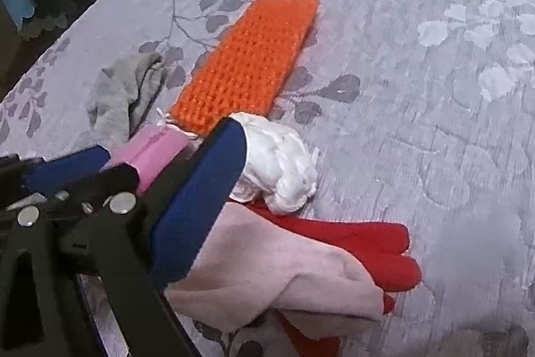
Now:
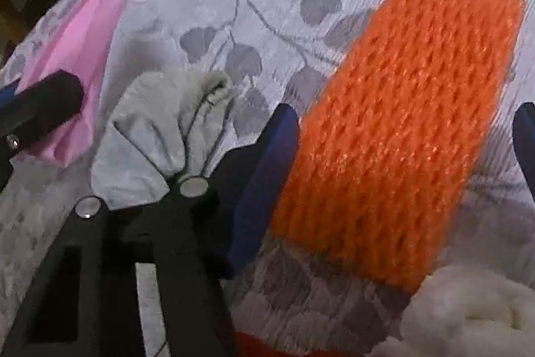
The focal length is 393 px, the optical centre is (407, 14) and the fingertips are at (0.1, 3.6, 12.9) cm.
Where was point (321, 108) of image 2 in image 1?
[207, 63]
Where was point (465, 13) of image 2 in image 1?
[285, 9]
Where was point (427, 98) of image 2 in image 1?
[258, 54]
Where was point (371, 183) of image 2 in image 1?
[226, 94]
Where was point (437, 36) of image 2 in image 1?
[268, 23]
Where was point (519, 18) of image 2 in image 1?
[315, 8]
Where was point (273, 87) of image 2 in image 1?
[189, 64]
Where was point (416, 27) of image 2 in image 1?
[258, 21]
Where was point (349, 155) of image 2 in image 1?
[218, 82]
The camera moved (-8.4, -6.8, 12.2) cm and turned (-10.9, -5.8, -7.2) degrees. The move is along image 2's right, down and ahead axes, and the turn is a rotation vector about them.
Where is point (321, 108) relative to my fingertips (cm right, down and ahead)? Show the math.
Same point in image 1: (207, 63)
Lens distortion: large, but it has little effect on this depth
Without the rotation = (207, 63) rotated by (10.9, 5.8, 7.2) degrees = (255, -34)
Disparity in y = -34 - 108 = -142 px
Pixels from centre = -34 - 14 = -48 px
Depth = (focal length * move down - pixels from centre * move ahead) / disparity = (393 * (-6.8) - (-48) * 12.2) / (-142) = (-2672.4 - (-585.6)) / (-142) = -2086.8 / (-142) = 14.7 cm
Right of the camera ~ -3.3 cm
Down from the camera ~ 3.6 cm
From the fingertips = (right, down, depth) - fingertips = (-3.3, 3.6, 14.7) - (0.1, 3.6, 12.9) = (-3.4, 0.0, 1.8) cm
If I closed now, would that point be between the fingertips? no
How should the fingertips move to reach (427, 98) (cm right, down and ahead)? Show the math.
Same point in image 1: (258, 54)
Lens distortion: small
Without the rotation = (258, 54) rotated by (10.9, 5.8, 7.2) degrees = (303, -37)
Disparity in y = -37 - 98 = -135 px
Pixels from centre = -37 - 14 = -51 px
Depth = (focal length * move down - pixels from centre * move ahead) / disparity = (393 * (-6.8) - (-51) * 12.2) / (-135) = (-2672.4 - (-622.2)) / (-135) = -2050.2 / (-135) = 15.2 cm
Right of the camera = (x - centre x) * depth / focal length = (427 - 407) * 15.2 / 393 = 0.8 cm
Down from the camera = (y - centre y) * depth / focal length = (98 - 14) * 15.2 / 393 = 3.2 cm
From the fingertips = (right, down, depth) - fingertips = (0.8, 3.2, 15.2) - (0.1, 3.6, 12.9) = (0.7, -0.4, 2.3) cm
If I closed now, would that point be between the fingertips? no
